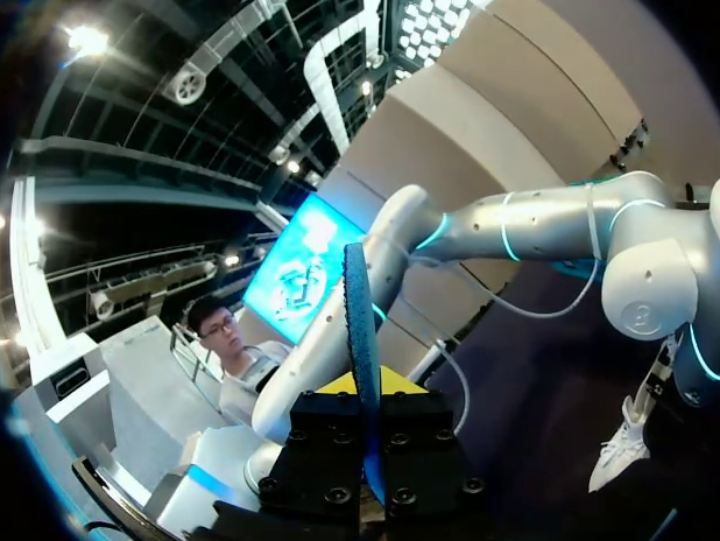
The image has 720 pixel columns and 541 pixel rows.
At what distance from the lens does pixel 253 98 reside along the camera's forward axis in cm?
400.0

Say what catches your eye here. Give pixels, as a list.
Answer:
- insole [359,307]

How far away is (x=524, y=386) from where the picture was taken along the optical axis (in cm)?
49.9

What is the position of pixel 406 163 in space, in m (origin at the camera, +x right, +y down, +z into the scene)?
(0.332, -0.791, 1.675)

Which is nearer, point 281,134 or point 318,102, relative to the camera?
point 318,102

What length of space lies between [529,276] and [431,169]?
1.15 metres

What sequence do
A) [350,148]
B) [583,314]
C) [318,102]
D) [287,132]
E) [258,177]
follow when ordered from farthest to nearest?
1. [258,177]
2. [287,132]
3. [318,102]
4. [350,148]
5. [583,314]

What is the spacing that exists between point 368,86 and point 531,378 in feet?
23.32

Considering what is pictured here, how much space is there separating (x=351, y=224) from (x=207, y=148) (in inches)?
201.26

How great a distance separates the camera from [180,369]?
5.305 ft

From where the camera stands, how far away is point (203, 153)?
14.365ft

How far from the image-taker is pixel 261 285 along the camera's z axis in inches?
71.06

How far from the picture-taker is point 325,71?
160.62 inches

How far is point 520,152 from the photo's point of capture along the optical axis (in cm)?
154.4

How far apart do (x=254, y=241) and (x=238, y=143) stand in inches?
120.64

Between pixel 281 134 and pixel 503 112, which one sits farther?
pixel 281 134

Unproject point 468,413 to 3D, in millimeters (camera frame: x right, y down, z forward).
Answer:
(334, 443, 614)

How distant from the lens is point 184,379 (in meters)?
1.59
